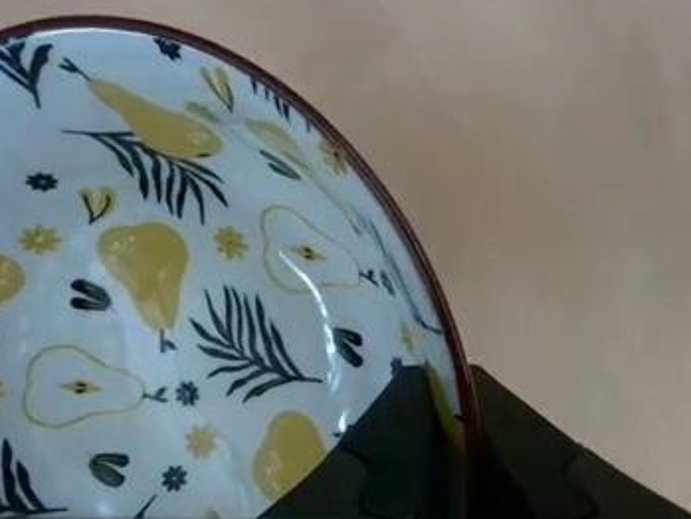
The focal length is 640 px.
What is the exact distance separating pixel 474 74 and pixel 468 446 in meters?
0.14

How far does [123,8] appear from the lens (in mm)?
226

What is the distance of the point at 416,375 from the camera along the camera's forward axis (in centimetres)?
9.9

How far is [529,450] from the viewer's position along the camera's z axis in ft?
0.23

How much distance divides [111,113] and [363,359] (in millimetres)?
63

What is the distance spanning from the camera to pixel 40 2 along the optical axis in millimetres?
234

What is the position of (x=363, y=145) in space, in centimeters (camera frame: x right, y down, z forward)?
(0.6, -3.7, 21.4)

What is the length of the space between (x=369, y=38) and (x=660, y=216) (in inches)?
4.20

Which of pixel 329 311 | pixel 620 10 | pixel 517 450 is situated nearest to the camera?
pixel 517 450

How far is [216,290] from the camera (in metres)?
0.13

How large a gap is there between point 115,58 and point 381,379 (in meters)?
0.07

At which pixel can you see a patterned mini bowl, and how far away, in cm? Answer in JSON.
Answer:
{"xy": [117, 321], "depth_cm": 13.5}

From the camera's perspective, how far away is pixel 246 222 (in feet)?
0.40

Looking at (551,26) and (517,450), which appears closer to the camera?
(517,450)

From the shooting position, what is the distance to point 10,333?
0.14 m

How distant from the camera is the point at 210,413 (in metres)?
0.13

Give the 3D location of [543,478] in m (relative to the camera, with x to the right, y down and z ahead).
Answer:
(0.021, 0.023, 0.065)

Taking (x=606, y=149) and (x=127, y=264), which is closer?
(x=127, y=264)
